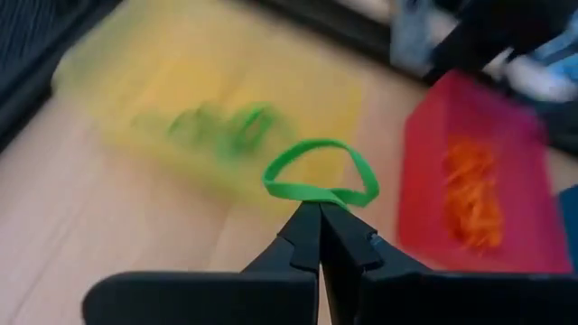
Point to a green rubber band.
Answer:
(321, 176)

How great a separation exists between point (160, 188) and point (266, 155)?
0.299 feet

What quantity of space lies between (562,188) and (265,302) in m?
0.49

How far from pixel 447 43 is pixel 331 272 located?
14.45 inches

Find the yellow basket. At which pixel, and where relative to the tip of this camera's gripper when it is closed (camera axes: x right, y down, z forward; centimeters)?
[209, 118], offset (-8.3, -6.0, 14.8)

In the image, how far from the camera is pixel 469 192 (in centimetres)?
28.3

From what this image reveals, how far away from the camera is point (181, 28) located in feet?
0.95

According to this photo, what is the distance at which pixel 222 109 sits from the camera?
0.27 meters

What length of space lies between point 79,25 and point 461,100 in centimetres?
36.6

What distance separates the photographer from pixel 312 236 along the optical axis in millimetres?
74

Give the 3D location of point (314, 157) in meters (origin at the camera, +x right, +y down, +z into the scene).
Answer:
(0.022, -0.007, 0.276)

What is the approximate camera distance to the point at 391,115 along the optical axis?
0.33 metres

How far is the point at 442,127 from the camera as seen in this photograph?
26.4 centimetres

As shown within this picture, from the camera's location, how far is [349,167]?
11.15 inches

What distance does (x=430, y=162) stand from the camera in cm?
26.5

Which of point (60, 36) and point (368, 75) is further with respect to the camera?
point (368, 75)

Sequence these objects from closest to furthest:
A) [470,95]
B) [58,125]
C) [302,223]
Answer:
[302,223], [58,125], [470,95]

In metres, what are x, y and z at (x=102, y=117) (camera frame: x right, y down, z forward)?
(-0.149, -0.037, 0.229)

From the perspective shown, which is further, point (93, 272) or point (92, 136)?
point (92, 136)
